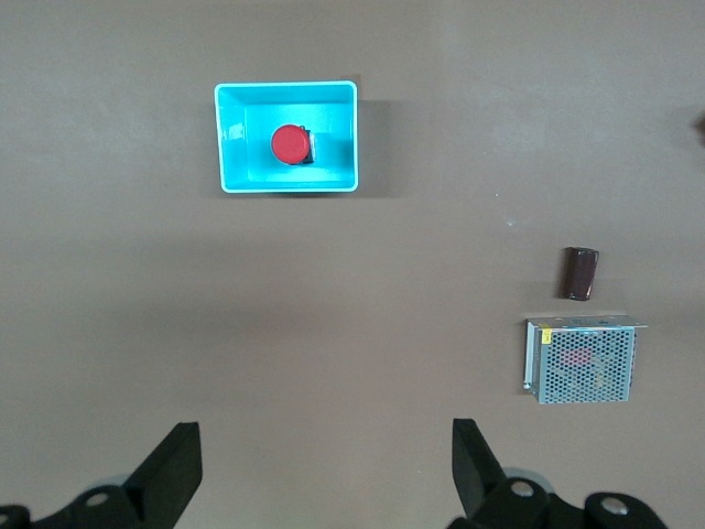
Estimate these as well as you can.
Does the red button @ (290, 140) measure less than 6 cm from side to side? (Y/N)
Y

